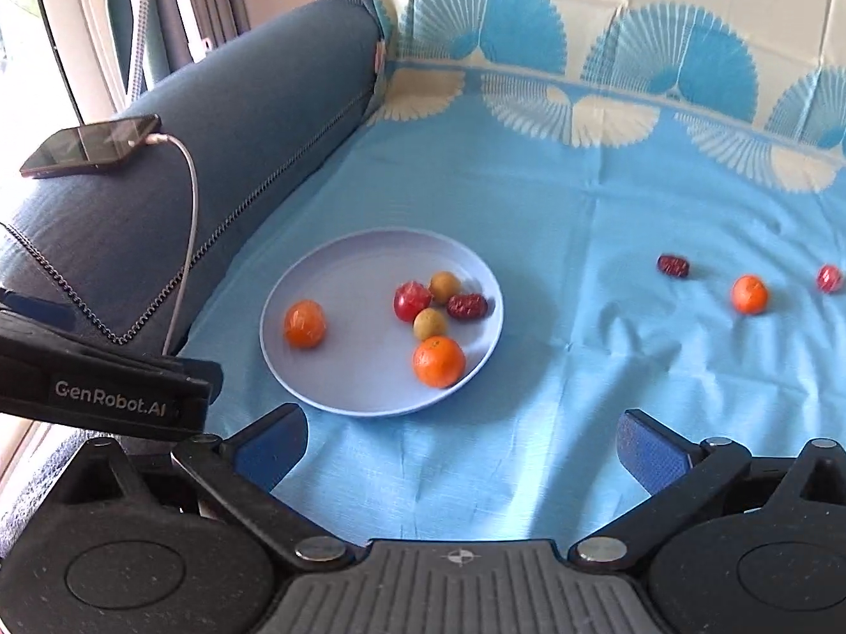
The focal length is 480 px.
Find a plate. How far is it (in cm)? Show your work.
Location: (352, 380)
Edge pixels: (259, 337), (504, 308)
Size in the image = √((504 - 259)² + (337 - 308)²) = 247 px
Actual size ≈ 20.1 cm
Distance from the camera = focal length · actual size / size in the image = 480 · 20.1 / 247 = 39.1 cm
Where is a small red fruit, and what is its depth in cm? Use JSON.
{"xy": [830, 278], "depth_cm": 40.0}
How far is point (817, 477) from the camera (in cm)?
7.2
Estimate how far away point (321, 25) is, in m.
0.589
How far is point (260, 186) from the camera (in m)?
0.486
